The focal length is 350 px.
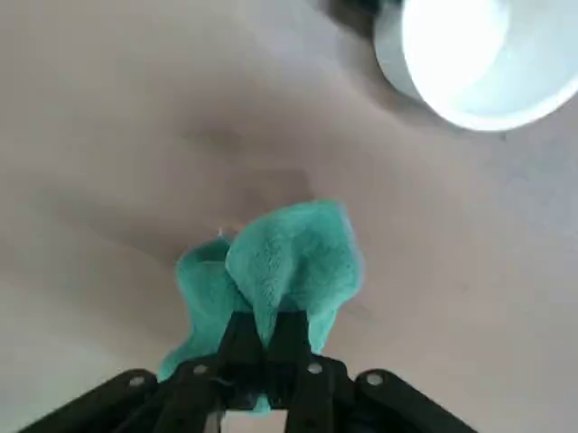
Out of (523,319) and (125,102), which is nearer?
(125,102)

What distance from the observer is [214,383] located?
0.10 meters

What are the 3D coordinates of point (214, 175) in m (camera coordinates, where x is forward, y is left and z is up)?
(0.269, 0.059, 0.035)

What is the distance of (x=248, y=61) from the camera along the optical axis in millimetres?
234

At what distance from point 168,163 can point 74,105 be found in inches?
2.93

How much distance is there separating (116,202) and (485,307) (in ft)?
1.12

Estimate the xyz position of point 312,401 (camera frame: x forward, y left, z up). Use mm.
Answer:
(86, -5, -45)

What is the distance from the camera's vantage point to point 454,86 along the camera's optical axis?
0.751 ft

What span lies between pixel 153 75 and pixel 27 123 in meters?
0.10

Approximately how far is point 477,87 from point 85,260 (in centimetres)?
33.0

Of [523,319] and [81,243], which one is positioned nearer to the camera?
[81,243]

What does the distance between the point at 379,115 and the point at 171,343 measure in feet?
0.93

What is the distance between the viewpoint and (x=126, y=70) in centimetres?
23.6

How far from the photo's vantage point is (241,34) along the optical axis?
0.23 metres

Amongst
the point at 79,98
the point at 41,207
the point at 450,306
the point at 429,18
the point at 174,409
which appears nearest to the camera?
the point at 174,409

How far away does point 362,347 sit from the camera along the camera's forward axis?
0.35 metres

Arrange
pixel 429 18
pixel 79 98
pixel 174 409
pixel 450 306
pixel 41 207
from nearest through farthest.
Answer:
pixel 174 409 < pixel 429 18 < pixel 79 98 < pixel 41 207 < pixel 450 306

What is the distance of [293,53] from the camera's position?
0.763 ft

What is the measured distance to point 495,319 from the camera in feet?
1.10

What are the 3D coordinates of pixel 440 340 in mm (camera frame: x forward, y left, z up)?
(346, -148, -120)

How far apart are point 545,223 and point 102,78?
1.181 feet

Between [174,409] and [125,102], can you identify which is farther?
[125,102]

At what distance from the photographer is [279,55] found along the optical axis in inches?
9.17
